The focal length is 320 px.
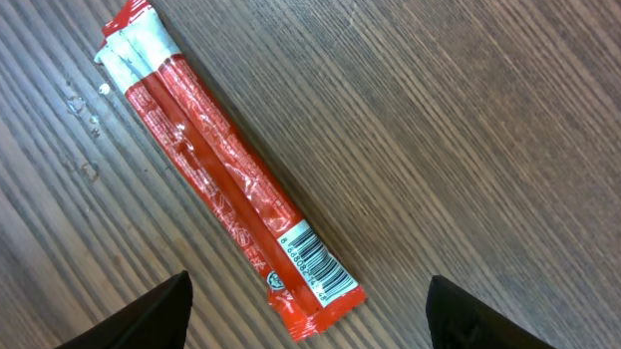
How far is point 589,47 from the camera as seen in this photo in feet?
0.36

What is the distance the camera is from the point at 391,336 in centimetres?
12.9

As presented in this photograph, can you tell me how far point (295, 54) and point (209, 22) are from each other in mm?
39

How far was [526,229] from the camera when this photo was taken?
0.383 ft

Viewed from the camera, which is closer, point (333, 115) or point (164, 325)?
point (164, 325)

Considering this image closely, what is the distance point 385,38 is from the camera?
0.12 metres

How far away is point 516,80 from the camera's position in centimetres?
11.3

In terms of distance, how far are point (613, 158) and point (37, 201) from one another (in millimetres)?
241

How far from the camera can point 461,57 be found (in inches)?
4.57

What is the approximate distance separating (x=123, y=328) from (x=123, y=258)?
0.10 meters

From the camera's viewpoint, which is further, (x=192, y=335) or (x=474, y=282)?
(x=192, y=335)

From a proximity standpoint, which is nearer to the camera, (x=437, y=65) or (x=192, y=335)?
(x=437, y=65)

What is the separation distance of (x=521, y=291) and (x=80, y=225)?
191 mm

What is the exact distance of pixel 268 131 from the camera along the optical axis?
131 millimetres

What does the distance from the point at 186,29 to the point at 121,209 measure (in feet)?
0.28

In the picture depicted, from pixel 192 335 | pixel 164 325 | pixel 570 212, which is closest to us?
pixel 164 325

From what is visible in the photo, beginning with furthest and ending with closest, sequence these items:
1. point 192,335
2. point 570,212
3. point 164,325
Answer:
1. point 192,335
2. point 570,212
3. point 164,325

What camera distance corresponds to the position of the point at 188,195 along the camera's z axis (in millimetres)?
140

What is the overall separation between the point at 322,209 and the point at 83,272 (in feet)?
0.40

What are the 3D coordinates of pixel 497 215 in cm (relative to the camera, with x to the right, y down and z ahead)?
(6.9, 1.5, 11.8)

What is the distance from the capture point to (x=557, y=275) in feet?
0.38

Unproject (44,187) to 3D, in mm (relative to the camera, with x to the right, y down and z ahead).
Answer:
(-128, 6, 153)

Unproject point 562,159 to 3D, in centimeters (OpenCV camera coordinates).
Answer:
(8.9, -0.5, 11.3)
